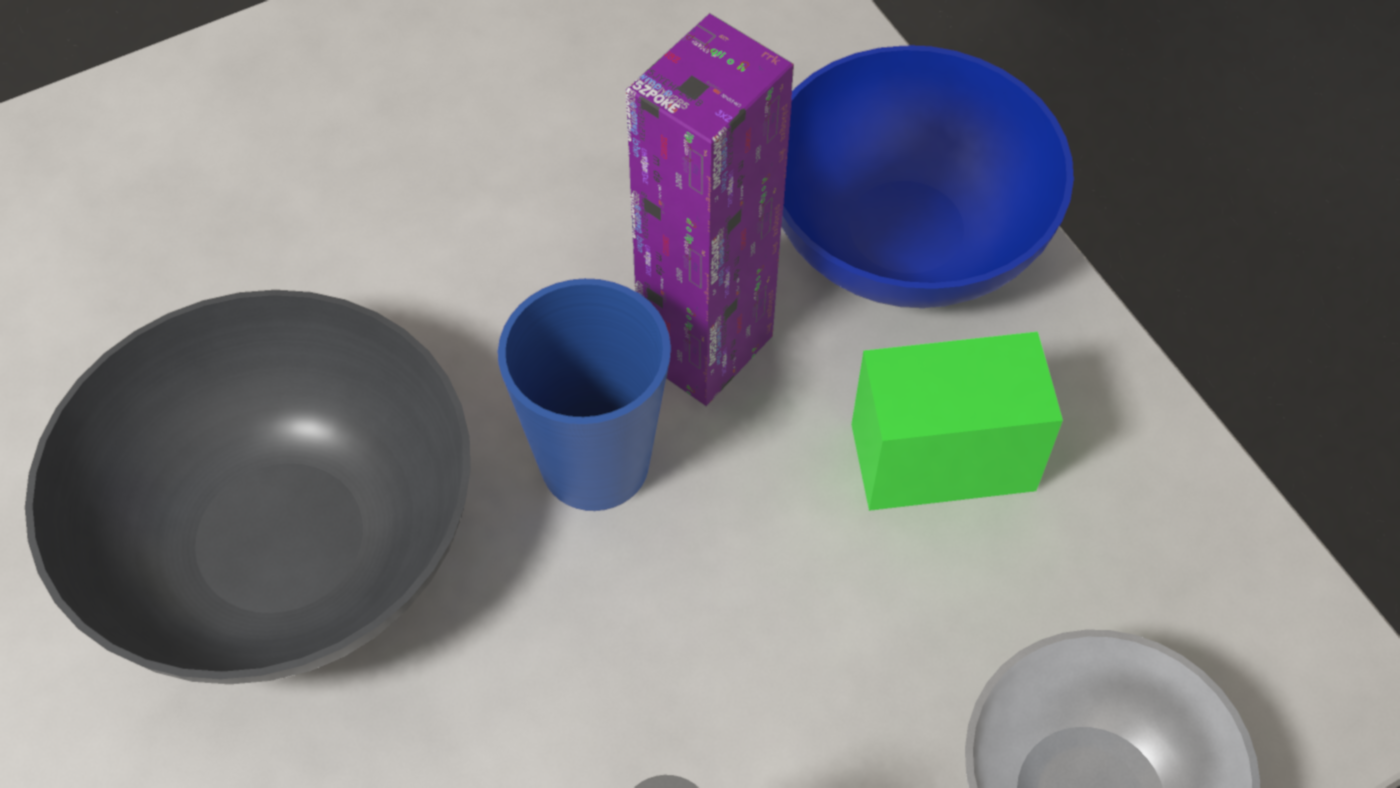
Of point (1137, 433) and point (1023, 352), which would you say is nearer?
point (1023, 352)

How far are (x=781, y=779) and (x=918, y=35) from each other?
4.777 feet

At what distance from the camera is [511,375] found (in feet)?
2.234

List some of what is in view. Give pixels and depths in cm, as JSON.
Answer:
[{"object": "bowl", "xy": [922, 175], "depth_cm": 83.2}, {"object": "box", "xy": [710, 198], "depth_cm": 63.9}]

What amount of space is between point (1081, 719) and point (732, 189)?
0.832ft

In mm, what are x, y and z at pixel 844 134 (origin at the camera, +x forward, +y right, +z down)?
(827, 70, -125)

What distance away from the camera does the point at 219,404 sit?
746 millimetres

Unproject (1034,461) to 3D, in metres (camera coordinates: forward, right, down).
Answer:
(0.724, 0.141, 0.028)

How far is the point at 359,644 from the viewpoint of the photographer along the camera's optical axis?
654mm

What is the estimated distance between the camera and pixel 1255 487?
750 mm

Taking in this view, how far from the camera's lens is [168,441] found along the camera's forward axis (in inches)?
29.03

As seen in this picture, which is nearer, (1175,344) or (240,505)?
(240,505)

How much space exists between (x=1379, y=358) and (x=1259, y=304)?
0.431ft

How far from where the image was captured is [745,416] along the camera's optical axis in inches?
30.20

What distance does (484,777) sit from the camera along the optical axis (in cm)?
68.1

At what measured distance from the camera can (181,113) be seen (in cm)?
85.5

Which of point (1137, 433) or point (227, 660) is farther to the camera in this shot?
point (1137, 433)

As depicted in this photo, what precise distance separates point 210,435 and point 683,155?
0.851 ft
